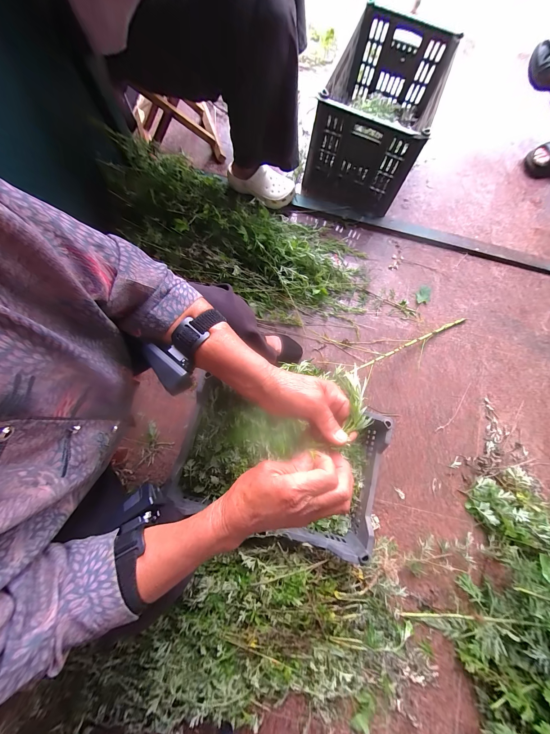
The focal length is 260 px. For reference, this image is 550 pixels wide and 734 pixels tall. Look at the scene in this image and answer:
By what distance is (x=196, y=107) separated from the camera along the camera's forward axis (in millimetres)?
889

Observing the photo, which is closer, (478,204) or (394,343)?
(394,343)

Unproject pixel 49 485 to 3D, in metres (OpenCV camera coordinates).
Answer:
(-0.211, 0.111, 0.239)

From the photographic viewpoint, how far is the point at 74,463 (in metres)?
0.268

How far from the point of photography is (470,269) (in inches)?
36.54

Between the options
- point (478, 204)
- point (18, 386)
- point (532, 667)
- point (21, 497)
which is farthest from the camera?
point (478, 204)

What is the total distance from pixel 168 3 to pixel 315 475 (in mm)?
903

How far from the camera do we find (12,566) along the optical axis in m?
0.215

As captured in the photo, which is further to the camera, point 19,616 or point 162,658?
point 162,658

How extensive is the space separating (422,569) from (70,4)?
1.609 meters

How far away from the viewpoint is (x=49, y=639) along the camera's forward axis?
8.41 inches

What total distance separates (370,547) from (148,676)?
564 millimetres

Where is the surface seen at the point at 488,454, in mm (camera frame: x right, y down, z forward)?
(675, 275, 807)

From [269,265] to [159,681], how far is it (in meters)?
1.069

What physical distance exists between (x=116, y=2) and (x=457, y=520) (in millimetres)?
1497

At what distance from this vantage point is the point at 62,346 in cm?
21.8

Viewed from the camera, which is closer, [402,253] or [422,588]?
[422,588]

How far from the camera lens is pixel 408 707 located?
0.663 m

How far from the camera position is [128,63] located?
0.633m

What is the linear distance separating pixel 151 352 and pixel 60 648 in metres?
0.280

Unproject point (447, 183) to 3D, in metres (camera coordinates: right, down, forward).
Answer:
(0.639, -0.682, 0.949)

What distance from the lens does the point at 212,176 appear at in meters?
0.862

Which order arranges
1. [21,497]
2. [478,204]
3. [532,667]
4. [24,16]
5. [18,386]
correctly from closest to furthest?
[18,386]
[21,497]
[24,16]
[532,667]
[478,204]
